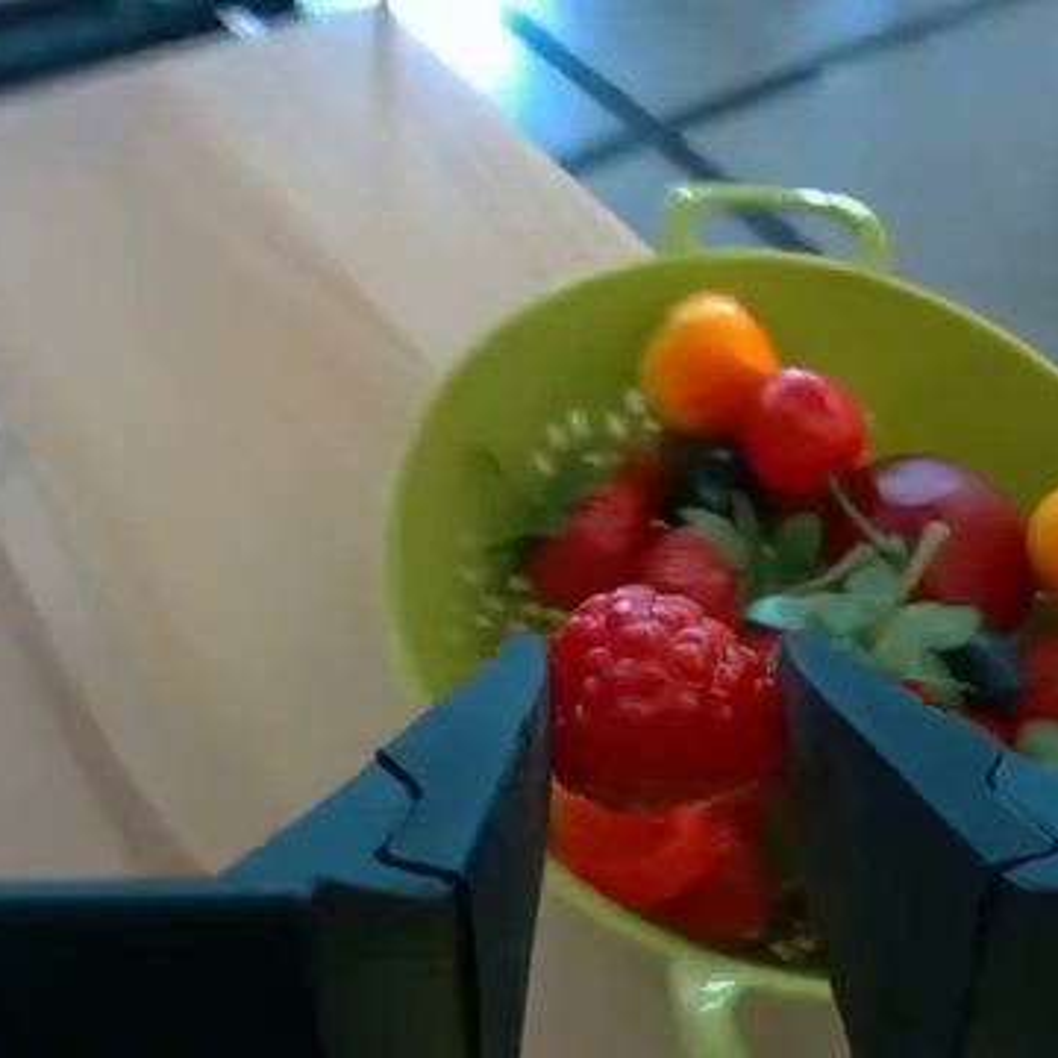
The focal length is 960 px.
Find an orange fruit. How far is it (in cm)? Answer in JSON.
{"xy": [706, 362], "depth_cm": 20.2}
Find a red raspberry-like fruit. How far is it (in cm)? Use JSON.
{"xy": [662, 689], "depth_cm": 10.1}
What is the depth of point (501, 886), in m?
0.073
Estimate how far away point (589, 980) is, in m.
0.194
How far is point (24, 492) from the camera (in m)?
0.413
